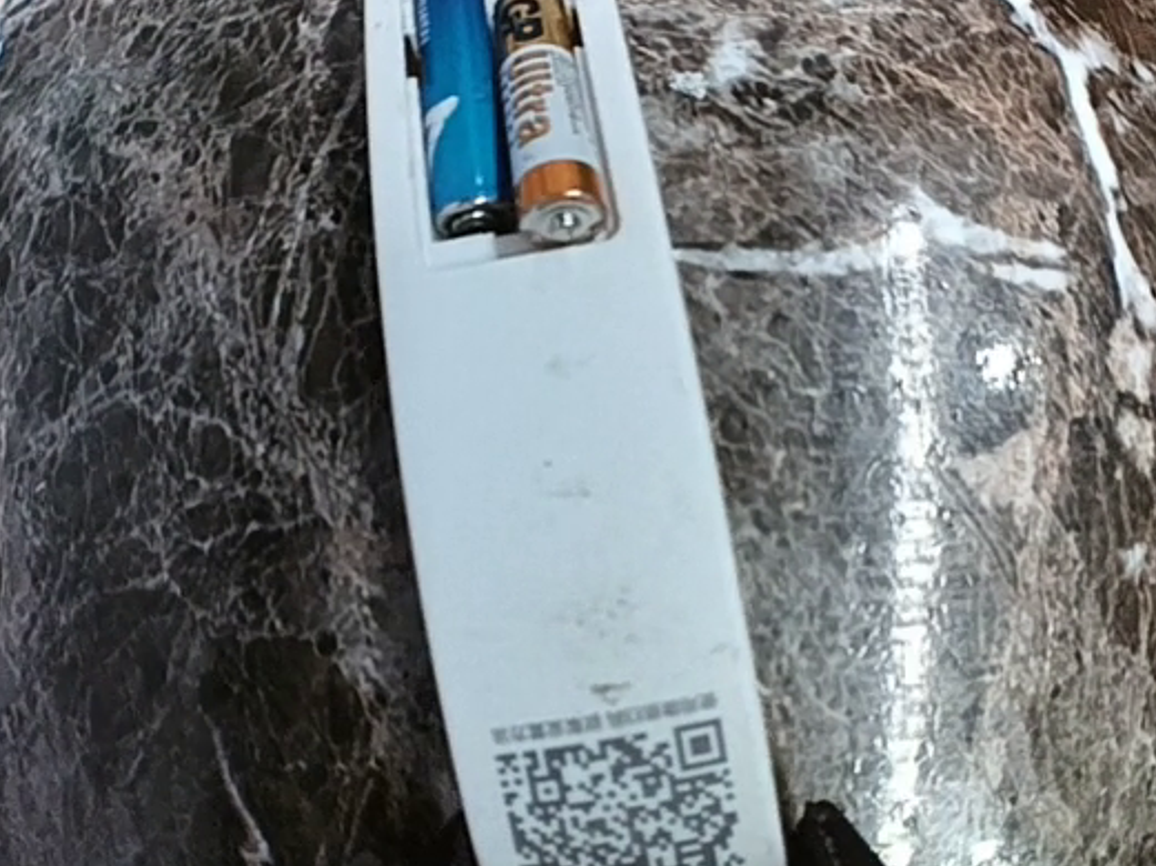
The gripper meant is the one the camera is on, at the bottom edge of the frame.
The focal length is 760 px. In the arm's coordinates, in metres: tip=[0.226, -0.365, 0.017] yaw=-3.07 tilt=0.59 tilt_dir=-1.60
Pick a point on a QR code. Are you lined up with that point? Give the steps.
QR code: at (626, 822)
Going straight down, the gripper lands at: (647, 842)
Offset right in the image ~ -0.004 m
Offset up in the image ~ 0.009 m
Image right, in the arm's axes = (cos(yaw), sin(yaw)) = (cos(-3.07), sin(-3.07)) = (-0.997, -0.072)
Image up, in the arm's axes = (-sin(yaw), cos(yaw)) = (0.072, -0.997)
Move = offset right * image right + offset up * image up = -0.004 * (-0.997, -0.072) + 0.009 * (0.072, -0.997) = (0.005, -0.009) m
Goal = tip + move = (0.226, -0.365) + (0.005, -0.009) = (0.231, -0.374) m
Distance to move = sqrt(0.005**2 + (-0.009)**2) = 0.010 m
Lined up (within 0.02 m)? 0.010 < 0.02, so yes
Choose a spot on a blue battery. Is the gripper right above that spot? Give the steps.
Blue battery: at (467, 158)
Going straight down, the gripper lands at: (647, 842)
Offset right in the image ~ -0.022 m
Offset up in the image ~ 0.087 m
Image right, in the arm's axes = (cos(yaw), sin(yaw)) = (cos(-3.07), sin(-3.07)) = (-0.997, -0.072)
Image up, in the arm's axes = (-sin(yaw), cos(yaw)) = (0.072, -0.997)
Move = offset right * image right + offset up * image up = -0.022 * (-0.997, -0.072) + 0.087 * (0.072, -0.997) = (0.028, -0.085) m
Goal = tip + move = (0.226, -0.365) + (0.028, -0.085) = (0.254, -0.450) m
Distance to move = sqrt(0.028**2 + (-0.085)**2) = 0.089 m
Lined up (within 0.02 m)? 0.089 >= 0.02, so no
